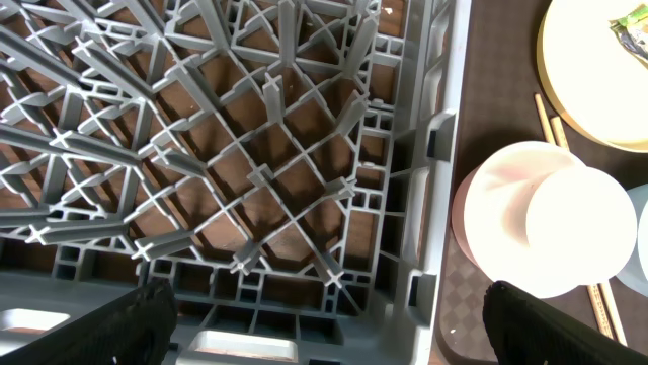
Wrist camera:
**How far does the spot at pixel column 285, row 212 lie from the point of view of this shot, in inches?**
Estimated at 11 inches.

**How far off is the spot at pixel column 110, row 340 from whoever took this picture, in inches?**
Approximately 3 inches.

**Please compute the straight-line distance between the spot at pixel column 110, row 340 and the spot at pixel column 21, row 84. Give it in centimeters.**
Straight line: 29 centimeters.

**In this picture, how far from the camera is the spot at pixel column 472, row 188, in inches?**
Looks like 10 inches.

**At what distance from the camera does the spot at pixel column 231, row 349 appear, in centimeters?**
The camera is 20 centimeters from the spot at pixel column 231, row 349.

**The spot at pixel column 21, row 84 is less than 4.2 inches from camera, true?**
no

